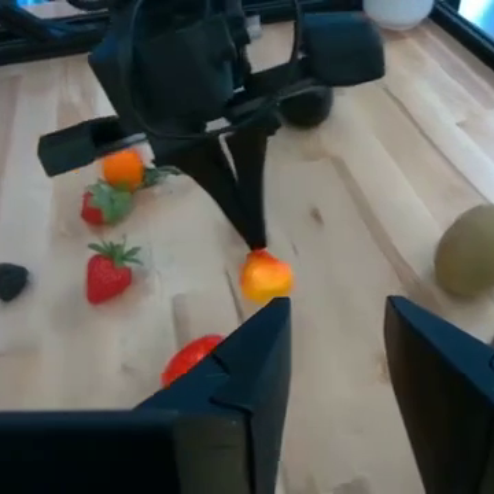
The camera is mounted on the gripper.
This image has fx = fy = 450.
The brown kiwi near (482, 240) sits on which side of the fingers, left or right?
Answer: Right
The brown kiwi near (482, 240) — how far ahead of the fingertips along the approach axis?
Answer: 184 mm
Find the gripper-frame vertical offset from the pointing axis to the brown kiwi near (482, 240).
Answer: 47 mm down
